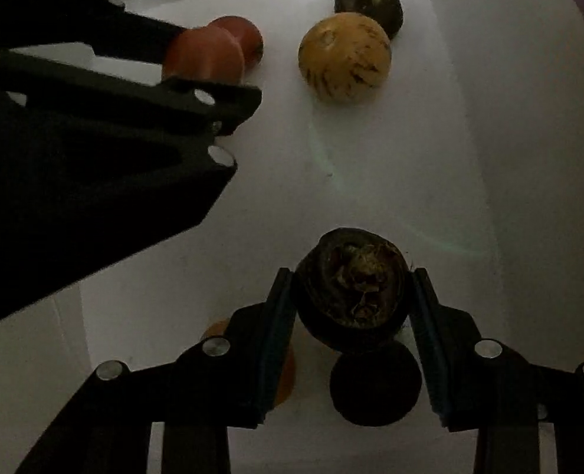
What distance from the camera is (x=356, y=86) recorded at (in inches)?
5.82

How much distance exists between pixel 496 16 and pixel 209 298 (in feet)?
0.61

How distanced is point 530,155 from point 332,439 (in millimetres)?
159

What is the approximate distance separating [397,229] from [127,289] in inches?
5.65

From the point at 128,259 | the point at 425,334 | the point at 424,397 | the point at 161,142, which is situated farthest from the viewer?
the point at 128,259

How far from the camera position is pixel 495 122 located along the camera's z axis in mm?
142

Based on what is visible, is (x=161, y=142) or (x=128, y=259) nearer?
(x=161, y=142)

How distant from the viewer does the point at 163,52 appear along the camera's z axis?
4.90 inches

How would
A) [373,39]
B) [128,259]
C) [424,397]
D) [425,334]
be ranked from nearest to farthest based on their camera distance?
[425,334] → [373,39] → [424,397] → [128,259]

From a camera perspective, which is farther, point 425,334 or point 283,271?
point 283,271

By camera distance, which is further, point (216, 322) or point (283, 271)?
point (216, 322)

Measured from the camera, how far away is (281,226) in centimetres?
17.4

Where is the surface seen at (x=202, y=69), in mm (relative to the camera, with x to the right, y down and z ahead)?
(-34, -58, 117)

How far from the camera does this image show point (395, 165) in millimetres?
170

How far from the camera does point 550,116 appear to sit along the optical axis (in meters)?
0.10

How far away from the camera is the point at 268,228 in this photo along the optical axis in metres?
0.17

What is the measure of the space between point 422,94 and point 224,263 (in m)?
0.14

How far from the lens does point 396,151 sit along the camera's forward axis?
0.17 metres

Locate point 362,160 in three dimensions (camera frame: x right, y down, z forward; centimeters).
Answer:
(3.4, -3.7, 17.2)

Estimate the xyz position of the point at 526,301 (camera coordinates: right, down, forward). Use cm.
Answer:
(10.5, 3.3, 14.0)

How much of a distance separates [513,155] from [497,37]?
0.179 ft

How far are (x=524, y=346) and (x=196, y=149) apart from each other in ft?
0.55

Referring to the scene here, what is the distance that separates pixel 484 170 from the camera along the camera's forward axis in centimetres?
16.2
